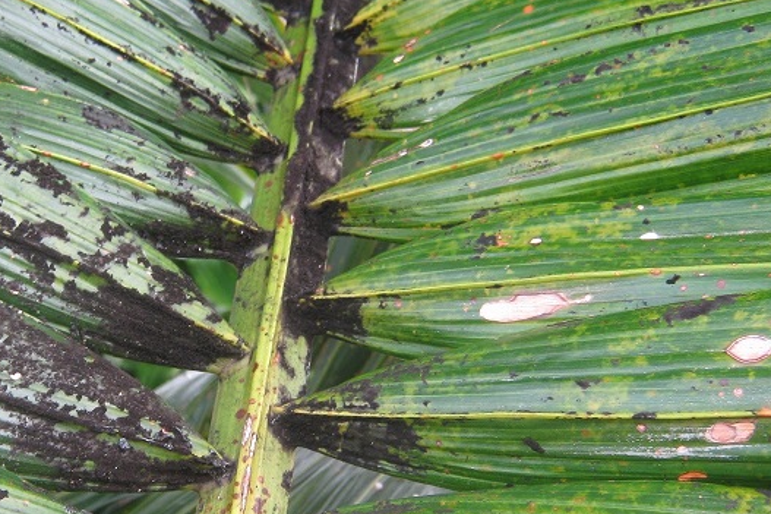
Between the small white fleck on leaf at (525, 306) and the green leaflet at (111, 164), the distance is 148 millimetres.
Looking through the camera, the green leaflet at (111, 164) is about 500 millimetres away.
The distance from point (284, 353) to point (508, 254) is 85 millimetres.
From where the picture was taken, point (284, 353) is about 501 millimetres away.
